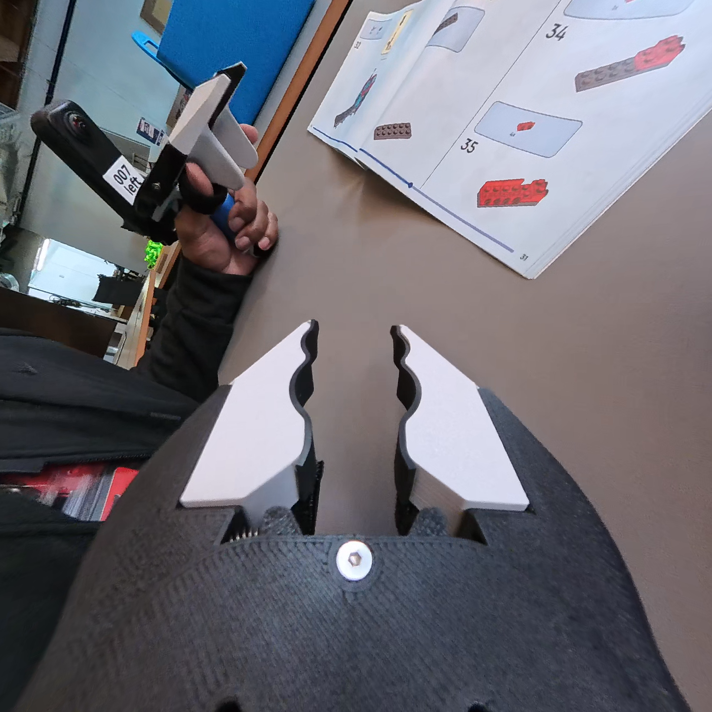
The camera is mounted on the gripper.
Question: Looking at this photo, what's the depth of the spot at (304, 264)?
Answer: 284 mm

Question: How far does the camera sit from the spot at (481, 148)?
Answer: 164 mm

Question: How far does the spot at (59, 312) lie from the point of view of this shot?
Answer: 1814 mm

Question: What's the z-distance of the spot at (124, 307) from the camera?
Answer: 3295 mm

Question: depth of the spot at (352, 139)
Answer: 255 mm

